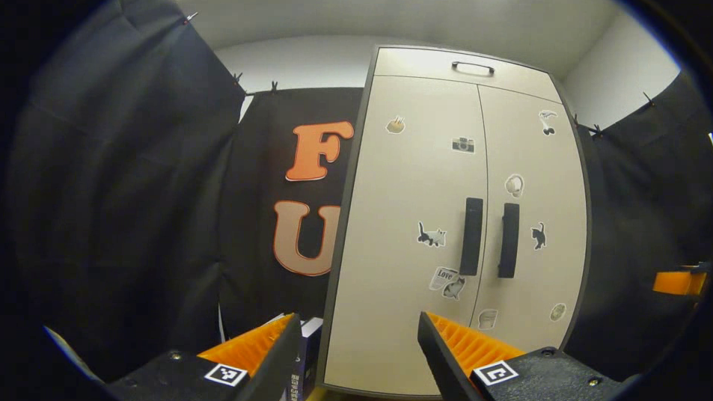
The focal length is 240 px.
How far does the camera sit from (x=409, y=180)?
41.2 centimetres

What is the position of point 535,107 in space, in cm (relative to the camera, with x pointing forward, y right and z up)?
(39.7, 40.9, 24.8)

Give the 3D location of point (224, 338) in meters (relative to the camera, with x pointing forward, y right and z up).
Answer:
(0.779, -0.596, -0.693)

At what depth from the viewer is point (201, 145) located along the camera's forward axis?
76.3cm

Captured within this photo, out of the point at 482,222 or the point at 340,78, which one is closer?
the point at 482,222

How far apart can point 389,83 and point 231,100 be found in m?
0.830

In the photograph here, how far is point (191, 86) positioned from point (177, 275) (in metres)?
0.776

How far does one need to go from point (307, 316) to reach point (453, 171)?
849 mm

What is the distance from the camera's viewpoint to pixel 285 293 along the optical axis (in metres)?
0.879

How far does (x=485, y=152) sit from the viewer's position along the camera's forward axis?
0.395 metres

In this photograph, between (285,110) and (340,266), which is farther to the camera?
(285,110)

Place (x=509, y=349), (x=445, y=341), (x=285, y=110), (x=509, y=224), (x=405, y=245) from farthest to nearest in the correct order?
(x=285, y=110) > (x=405, y=245) > (x=509, y=224) > (x=445, y=341) > (x=509, y=349)

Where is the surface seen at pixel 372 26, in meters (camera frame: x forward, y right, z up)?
(1.604, 0.126, 1.776)

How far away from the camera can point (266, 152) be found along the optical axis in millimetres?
1005

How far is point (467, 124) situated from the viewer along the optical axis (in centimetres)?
41.9

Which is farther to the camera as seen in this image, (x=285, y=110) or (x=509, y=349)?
(x=285, y=110)

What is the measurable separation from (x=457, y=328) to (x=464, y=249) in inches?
9.56

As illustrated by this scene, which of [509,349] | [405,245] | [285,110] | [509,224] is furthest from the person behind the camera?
[285,110]

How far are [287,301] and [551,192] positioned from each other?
0.978 metres

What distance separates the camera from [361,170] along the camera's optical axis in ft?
1.434

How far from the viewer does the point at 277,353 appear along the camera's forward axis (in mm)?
92

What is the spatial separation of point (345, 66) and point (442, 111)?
1.494 meters

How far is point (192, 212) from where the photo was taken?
28.90 inches
